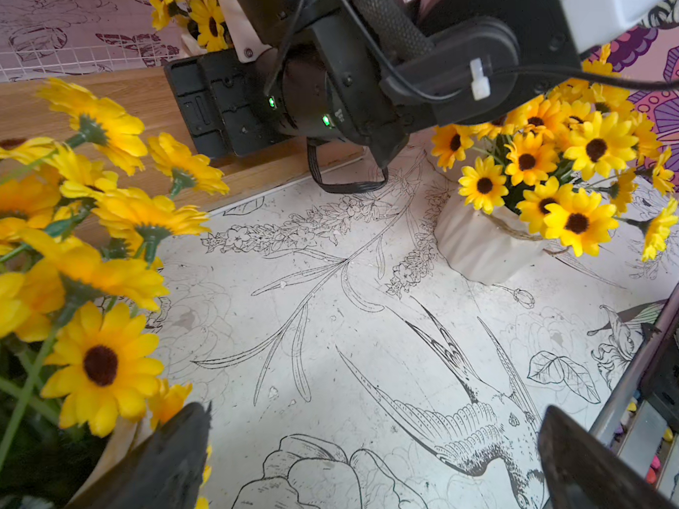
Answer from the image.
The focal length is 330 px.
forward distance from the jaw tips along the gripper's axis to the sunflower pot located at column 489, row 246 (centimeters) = 18.4
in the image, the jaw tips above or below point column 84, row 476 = above
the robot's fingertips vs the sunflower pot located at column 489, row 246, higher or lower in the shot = lower
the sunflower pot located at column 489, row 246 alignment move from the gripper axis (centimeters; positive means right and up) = (9.7, -4.7)
